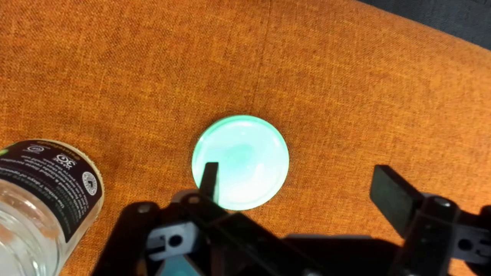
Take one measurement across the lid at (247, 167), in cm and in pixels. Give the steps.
Physical size ≈ 8.5 cm
Edges: (205, 130), (276, 192)
Size in the image = √((276 − 205)² + (192 − 130)²) = 94 px
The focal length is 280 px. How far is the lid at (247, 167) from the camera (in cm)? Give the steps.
Distance from the camera = focal length × physical size / size in the image = 280 × 8.5 / 94 = 25.3 cm
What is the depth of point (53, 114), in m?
0.222
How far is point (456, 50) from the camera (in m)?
0.278
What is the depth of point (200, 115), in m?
0.242
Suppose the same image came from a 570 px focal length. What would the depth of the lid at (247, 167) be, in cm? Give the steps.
Distance from the camera = focal length × physical size / size in the image = 570 × 8.5 / 94 = 51.5 cm
